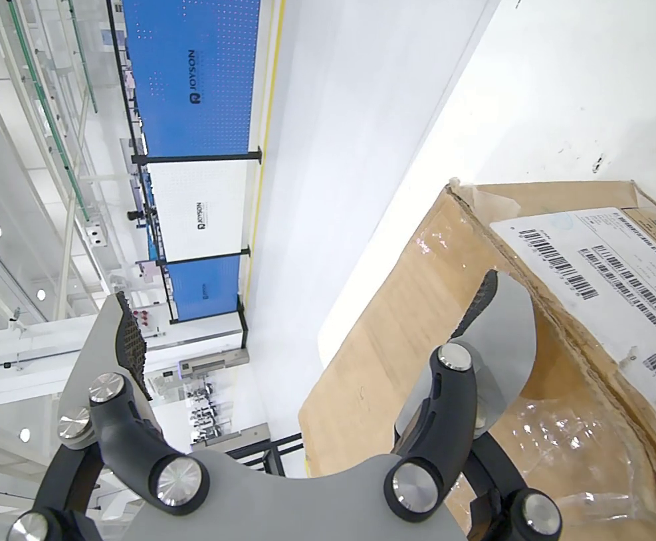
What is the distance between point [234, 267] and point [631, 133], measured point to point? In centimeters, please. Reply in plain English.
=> The segment joining point [234, 267] and point [631, 133] has a length of 433.3 centimeters.
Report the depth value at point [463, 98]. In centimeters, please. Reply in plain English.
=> Point [463, 98] appears at a camera distance of 29.1 centimeters.
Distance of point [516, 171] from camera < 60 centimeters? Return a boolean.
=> true
